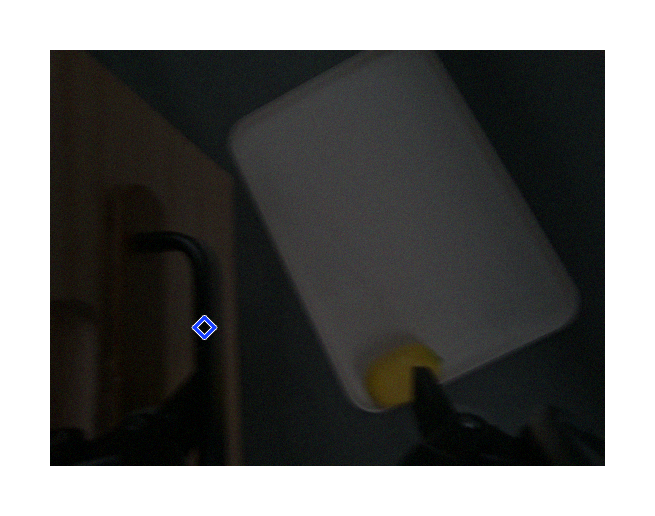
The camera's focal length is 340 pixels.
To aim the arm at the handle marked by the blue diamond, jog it 4 centimeters to the left and 3 centimeters up.
